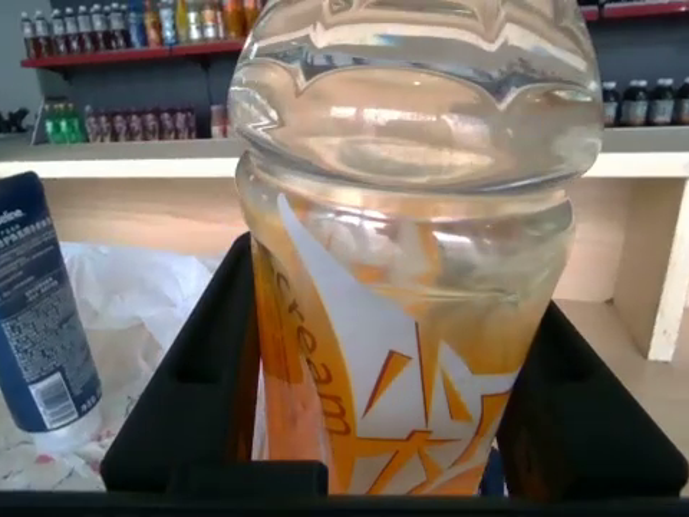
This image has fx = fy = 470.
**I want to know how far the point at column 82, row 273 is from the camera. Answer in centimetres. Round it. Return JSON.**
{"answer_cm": 40}

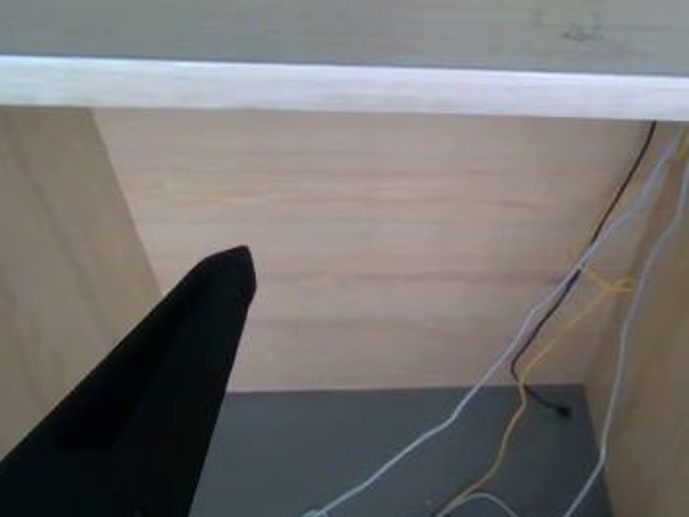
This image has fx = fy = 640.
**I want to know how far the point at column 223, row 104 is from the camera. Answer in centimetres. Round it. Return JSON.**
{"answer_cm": 24}

